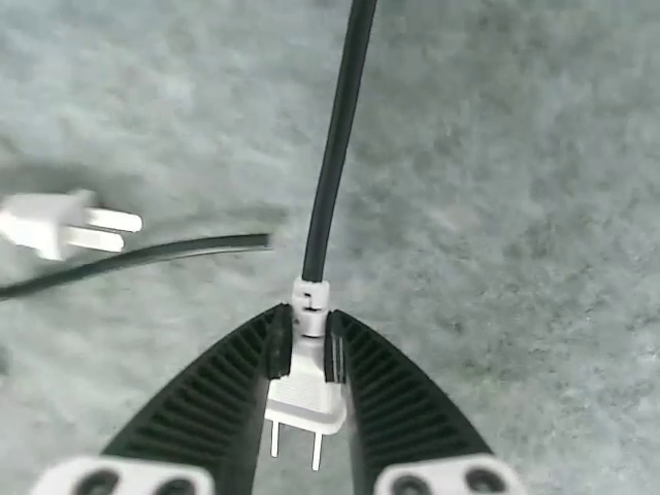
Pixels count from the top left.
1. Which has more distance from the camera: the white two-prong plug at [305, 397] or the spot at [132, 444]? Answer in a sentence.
It's the white two-prong plug at [305, 397].
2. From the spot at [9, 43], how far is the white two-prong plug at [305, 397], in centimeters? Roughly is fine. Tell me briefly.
approx 13 centimeters
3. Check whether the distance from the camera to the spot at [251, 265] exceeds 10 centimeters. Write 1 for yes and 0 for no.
1
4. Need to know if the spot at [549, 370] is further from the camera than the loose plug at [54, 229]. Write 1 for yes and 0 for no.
1
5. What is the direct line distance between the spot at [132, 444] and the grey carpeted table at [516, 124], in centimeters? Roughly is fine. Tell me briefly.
~13 centimeters
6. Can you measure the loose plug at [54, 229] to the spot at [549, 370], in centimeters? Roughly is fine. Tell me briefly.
Close to 18 centimeters.
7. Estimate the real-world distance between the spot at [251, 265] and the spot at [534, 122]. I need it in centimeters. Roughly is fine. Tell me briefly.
Around 10 centimeters, point to point.
